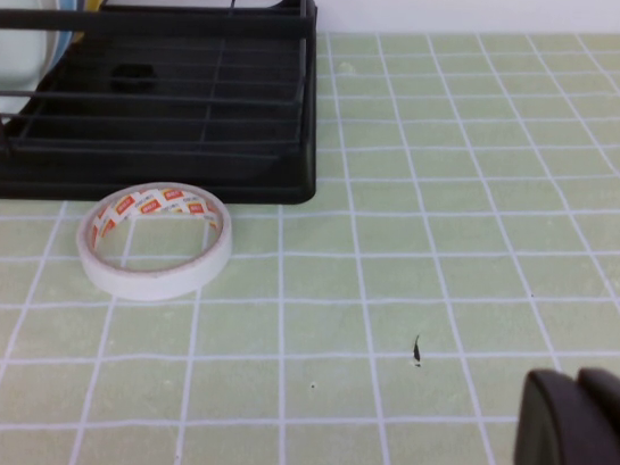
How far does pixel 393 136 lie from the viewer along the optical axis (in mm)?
504

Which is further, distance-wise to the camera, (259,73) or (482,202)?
(259,73)

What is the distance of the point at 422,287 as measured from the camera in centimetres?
38.6

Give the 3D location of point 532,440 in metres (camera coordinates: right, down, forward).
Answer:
(0.035, 0.032, 0.109)

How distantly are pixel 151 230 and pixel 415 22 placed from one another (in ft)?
1.17

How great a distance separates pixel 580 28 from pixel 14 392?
57.3 centimetres

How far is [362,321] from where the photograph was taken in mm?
364

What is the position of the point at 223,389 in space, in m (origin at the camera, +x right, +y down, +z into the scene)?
(-0.041, 0.075, 0.330)

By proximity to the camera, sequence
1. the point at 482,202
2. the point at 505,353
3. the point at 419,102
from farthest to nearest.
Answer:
the point at 419,102, the point at 482,202, the point at 505,353

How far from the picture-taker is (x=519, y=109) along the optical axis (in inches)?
21.11

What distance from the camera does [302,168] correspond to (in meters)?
0.44

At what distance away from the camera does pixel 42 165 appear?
0.44 metres

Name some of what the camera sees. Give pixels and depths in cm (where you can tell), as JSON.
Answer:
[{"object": "rack", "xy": [186, 106]}, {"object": "plate", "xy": [15, 58], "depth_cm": 46.5}]

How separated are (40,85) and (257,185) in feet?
0.67

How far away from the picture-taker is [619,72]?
0.58m

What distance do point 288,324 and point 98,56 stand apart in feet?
1.03

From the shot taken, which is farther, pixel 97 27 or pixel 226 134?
pixel 226 134

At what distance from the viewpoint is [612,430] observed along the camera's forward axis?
0.09 m
